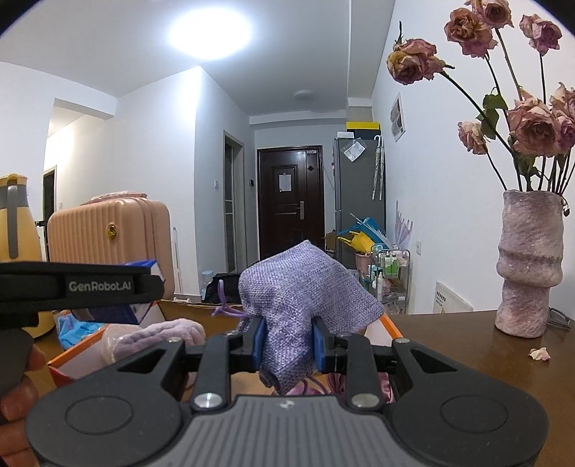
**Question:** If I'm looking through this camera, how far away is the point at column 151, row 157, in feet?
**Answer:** 8.5 ft

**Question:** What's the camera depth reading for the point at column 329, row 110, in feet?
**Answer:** 12.7 ft

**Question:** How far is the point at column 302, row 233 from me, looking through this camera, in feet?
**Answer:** 15.2 ft

